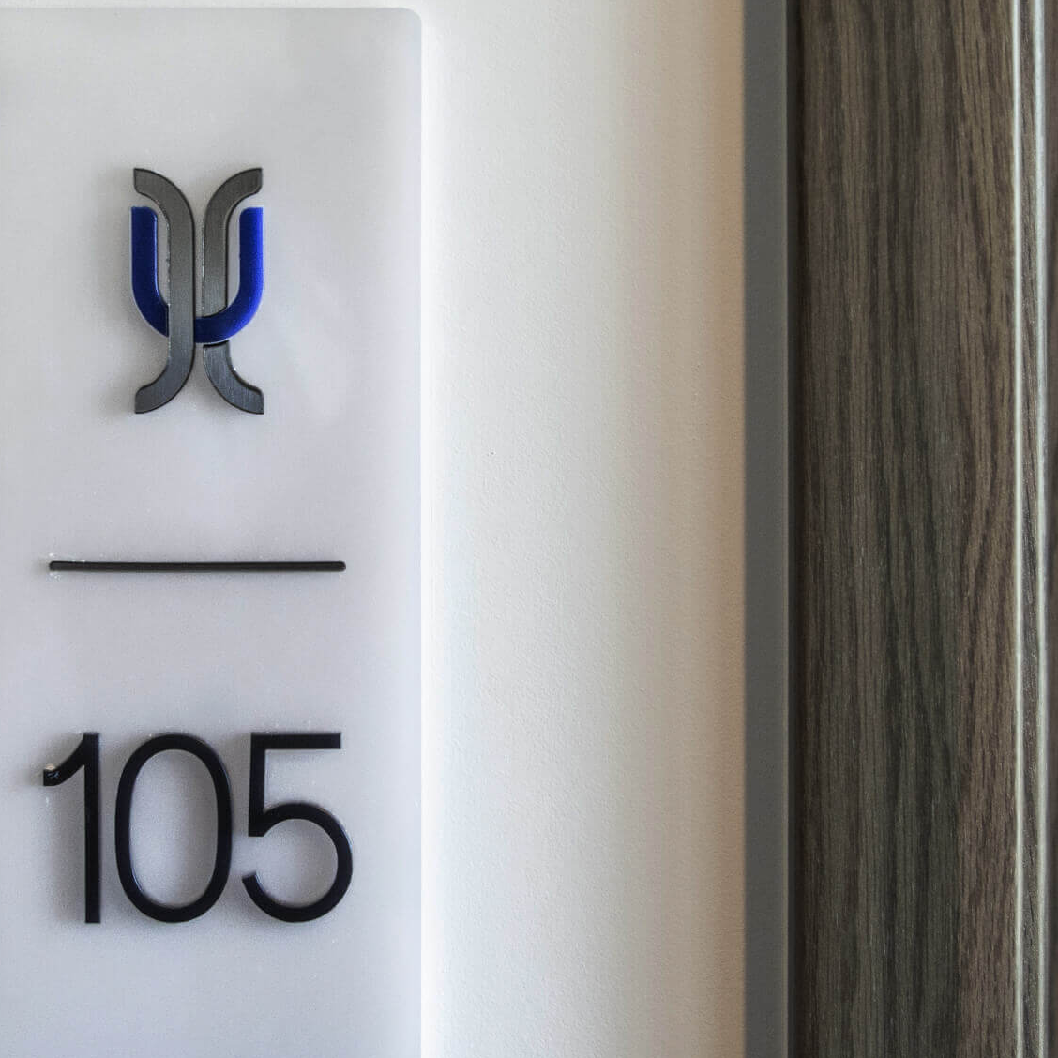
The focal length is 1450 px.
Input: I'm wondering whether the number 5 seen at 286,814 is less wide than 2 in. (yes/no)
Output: Yes
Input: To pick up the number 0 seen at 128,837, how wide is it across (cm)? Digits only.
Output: 2.8
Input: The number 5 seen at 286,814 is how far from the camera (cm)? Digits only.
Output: 32.9
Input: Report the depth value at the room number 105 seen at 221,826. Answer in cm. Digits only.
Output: 32.7
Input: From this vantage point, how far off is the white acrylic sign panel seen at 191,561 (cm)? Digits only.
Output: 33.0
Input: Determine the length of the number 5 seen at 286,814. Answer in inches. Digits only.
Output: 1.7
